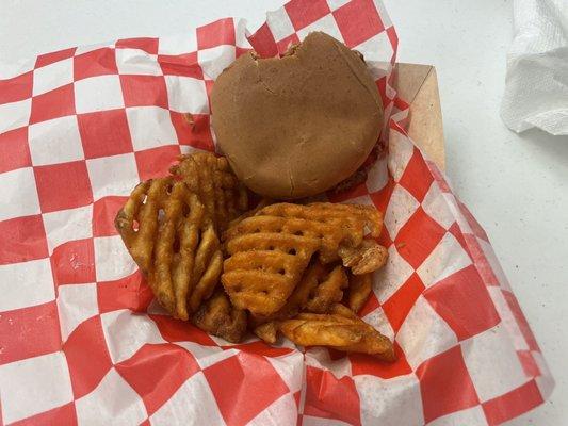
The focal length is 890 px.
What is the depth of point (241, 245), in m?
0.525
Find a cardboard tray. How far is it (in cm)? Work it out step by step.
Pixel: (423, 109)
Opposite edges: (411, 64), (441, 169)
Apparent size = sqrt((441 - 411)^2 + (169 - 64)^2) = 109 px
Actual size: about 7.2 cm
Distance = focal length * actual size / apparent size = 890 * 7.2 / 109 = 58.8 cm
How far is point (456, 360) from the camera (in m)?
0.488
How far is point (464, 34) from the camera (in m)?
0.685
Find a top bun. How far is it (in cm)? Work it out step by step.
Pixel: (296, 117)
Opposite edges: (220, 145), (375, 87)
Apparent size = sqrt((375 - 220)^2 + (145 - 87)^2) = 165 px
Actual size: about 10.4 cm
Distance = focal length * actual size / apparent size = 890 * 10.4 / 165 = 56.1 cm
